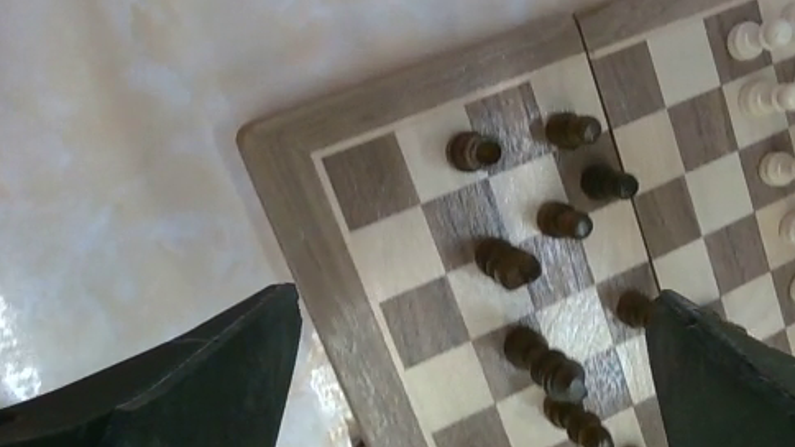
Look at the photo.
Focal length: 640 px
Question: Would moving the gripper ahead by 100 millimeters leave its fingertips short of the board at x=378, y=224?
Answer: No

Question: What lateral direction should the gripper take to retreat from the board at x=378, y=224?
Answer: Right

